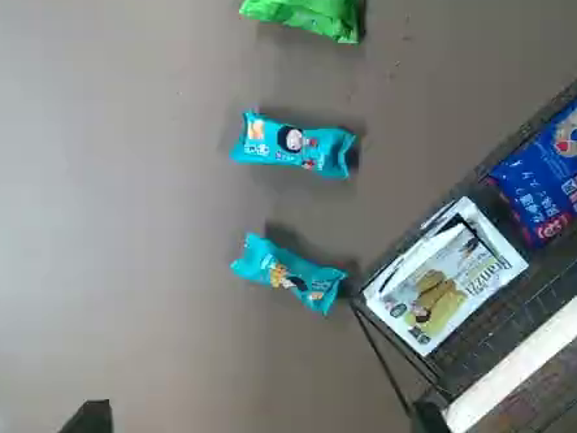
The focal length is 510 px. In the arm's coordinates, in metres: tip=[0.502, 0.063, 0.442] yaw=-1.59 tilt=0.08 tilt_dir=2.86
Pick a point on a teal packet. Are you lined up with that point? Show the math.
Teal packet: pixel (269, 265)
Spot straight below the gripper: (294, 205)
Offset right in the picture ≈ -0.027 m
Offset up in the picture ≈ -0.061 m
Picture right, in the arm's axes = (cos(yaw), sin(yaw)) = (cos(-1.59), sin(-1.59)) = (-0.019, -1.000)
Picture up, in the arm's axes = (-sin(yaw), cos(yaw)) = (1.000, -0.019)
Move = offset right × picture right + offset up × picture up = -0.027 × (-0.019, -1.000) + (-0.061) × (1.000, -0.019) = (-0.060, 0.028) m
Goal = tip + move = (0.502, 0.063) + (-0.060, 0.028) = (0.442, 0.091) m
Length of the move = √((-0.060)² + 0.028²) = 0.066 m
Lined up (within 0.02 m)? 0.066 ≥ 0.02, so no
